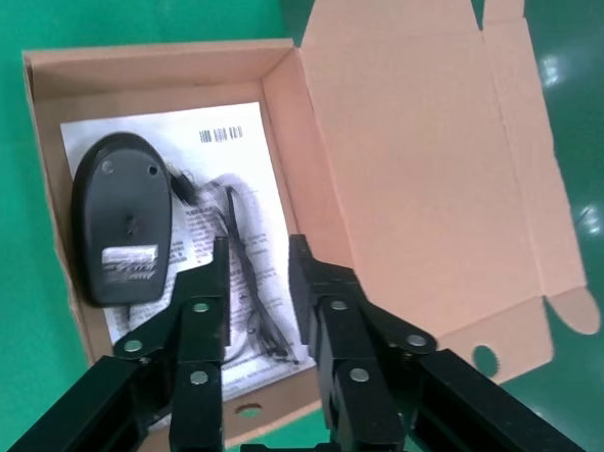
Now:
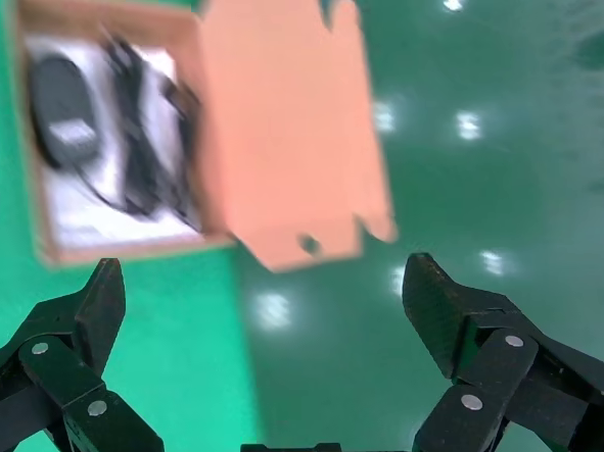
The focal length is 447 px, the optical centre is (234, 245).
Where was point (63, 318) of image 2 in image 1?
on the gripper
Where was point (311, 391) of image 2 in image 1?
out of view
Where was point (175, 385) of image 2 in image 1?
out of view
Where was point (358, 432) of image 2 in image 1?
out of view
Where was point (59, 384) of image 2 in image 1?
on the gripper
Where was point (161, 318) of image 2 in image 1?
out of view
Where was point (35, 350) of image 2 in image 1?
on the gripper
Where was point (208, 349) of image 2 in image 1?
out of view
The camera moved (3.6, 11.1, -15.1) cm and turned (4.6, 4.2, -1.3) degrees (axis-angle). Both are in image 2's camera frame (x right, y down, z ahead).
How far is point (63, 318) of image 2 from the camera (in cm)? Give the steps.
In image 1: it moves with the camera, so can't triangulate
Estimated depth ≈ 11.2 cm
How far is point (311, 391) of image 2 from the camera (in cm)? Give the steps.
In image 1: out of view, so can't triangulate
Estimated depth ≈ 52.6 cm
